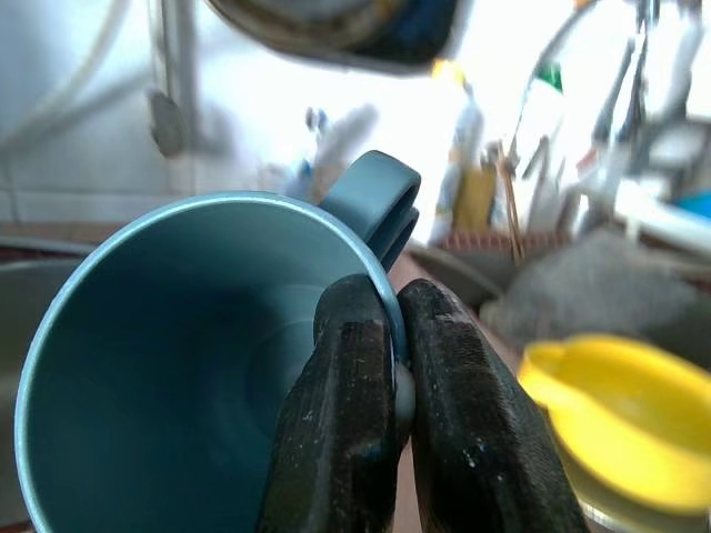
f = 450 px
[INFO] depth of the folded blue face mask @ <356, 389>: not in this picture
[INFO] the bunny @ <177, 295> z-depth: no bunny in view
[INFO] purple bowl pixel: not in the image
